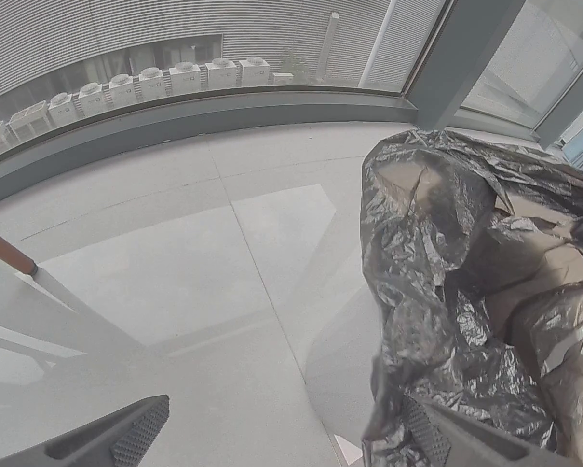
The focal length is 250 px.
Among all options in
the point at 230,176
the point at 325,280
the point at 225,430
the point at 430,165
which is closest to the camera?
the point at 430,165

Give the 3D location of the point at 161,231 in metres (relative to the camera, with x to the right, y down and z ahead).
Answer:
(-0.200, -0.008, 0.360)

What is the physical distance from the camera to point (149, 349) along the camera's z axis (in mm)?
262

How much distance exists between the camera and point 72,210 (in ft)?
1.144

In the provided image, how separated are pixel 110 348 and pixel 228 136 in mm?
449

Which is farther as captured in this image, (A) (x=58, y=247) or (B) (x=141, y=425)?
(A) (x=58, y=247)

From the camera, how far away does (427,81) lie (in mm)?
647

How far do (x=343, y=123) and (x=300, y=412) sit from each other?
25.03 inches

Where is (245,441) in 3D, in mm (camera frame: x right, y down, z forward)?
(-52, 239, 225)

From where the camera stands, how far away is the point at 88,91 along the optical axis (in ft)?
1.211

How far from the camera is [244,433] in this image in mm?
230

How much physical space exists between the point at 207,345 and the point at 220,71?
0.526 meters

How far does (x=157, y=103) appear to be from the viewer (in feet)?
1.514

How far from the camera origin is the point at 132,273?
1.026 ft

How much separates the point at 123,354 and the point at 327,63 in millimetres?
712

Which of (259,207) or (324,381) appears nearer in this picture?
(324,381)

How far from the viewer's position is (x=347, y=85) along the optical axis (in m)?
0.639

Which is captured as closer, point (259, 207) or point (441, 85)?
point (259, 207)

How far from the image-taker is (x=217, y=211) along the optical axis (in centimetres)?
40.0

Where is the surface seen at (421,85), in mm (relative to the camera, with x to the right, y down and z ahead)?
(386, -454, 669)

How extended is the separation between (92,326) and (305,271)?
0.314 metres

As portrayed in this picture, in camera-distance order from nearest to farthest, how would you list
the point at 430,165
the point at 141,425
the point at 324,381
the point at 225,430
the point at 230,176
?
the point at 141,425
the point at 430,165
the point at 225,430
the point at 324,381
the point at 230,176

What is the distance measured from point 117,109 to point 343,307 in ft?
1.861
